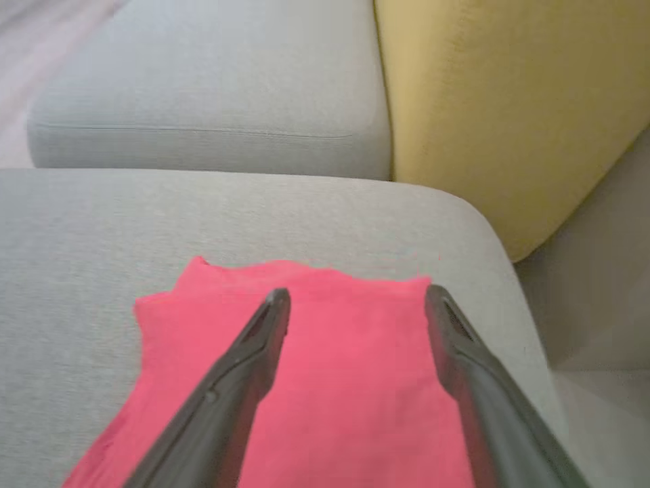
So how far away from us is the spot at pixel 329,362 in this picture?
21.9 cm from the camera.
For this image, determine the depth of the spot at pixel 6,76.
Somewhere near 127.7 cm.
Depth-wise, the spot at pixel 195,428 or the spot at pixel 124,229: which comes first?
Going with the spot at pixel 195,428.
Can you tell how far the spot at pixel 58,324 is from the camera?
Close to 26.0 cm.
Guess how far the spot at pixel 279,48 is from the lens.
Roughly 63.3 cm.
